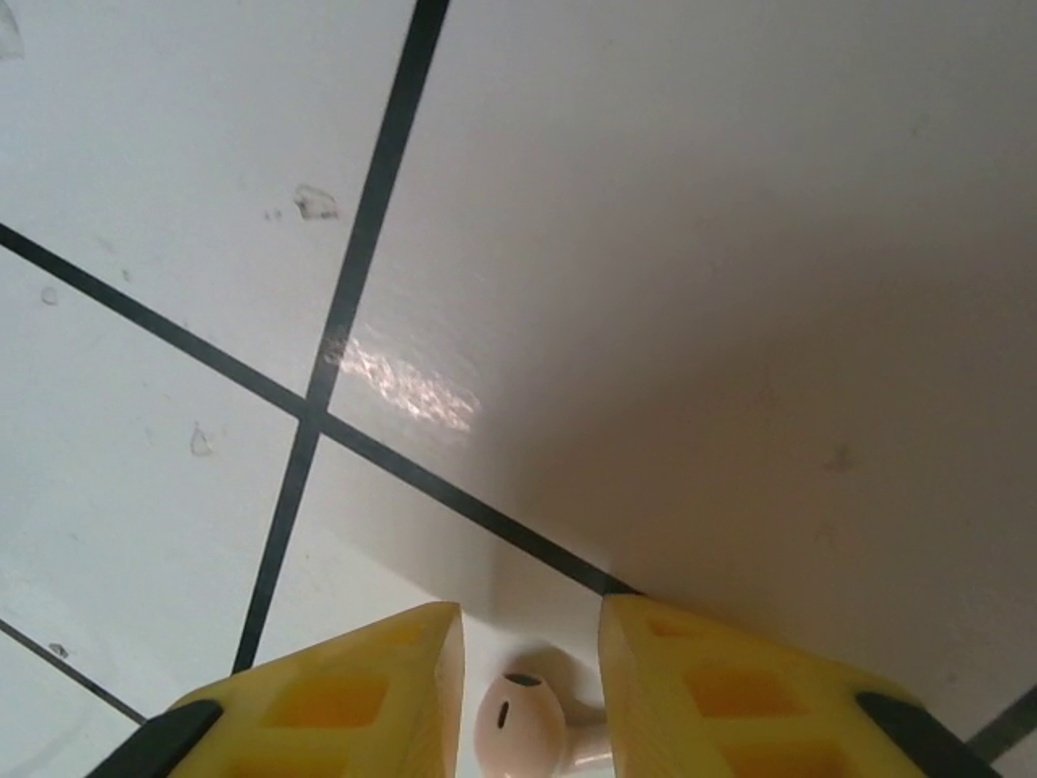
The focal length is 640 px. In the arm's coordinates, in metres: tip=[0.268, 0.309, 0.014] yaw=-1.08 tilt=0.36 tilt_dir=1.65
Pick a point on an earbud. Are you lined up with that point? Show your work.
Earbud: pixel (524, 738)
Spot straight below the gripper: (539, 618)
Gap right in the picture ~ -0.001 m
Gap up in the picture ~ -0.019 m
Picture right, in the arm's axes = (cos(yaw), sin(yaw)) = (cos(-1.08), sin(-1.08)) = (0.471, -0.882)
Picture up, in the arm's axes = (-sin(yaw), cos(yaw)) = (0.882, 0.471)
Move = gap right * picture right + gap up * picture up = -0.001 * (0.471, -0.882) + (-0.019) * (0.882, 0.471) = (-0.017, -0.008) m
Target = tip + move = (0.268, 0.309) + (-0.017, -0.008) = (0.251, 0.301) m
Length of the move = sqrt((-0.017)**2 + (-0.008)**2) = 0.019 m
Lined up (within 0.02 m)? 0.019 < 0.02, so yes
